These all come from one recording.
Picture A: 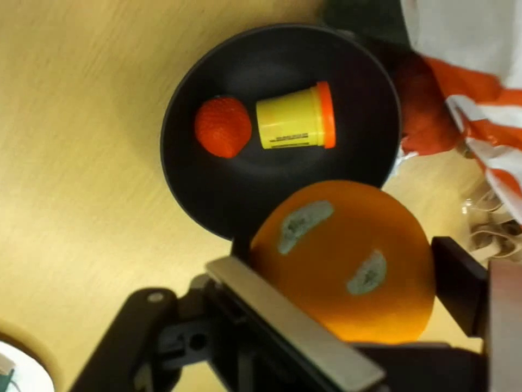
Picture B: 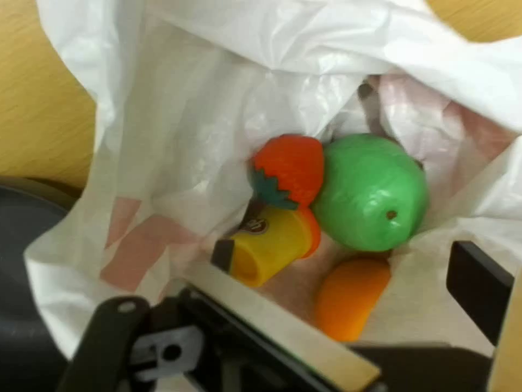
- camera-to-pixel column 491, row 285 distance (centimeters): 13.2
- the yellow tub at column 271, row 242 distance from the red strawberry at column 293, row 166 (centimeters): 4.9
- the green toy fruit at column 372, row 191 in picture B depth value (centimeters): 25.1
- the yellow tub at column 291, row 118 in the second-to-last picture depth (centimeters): 29.5
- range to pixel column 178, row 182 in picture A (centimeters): 29.1
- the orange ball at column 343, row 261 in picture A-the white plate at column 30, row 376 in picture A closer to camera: orange ball
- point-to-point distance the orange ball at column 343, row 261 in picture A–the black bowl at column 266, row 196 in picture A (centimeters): 21.5
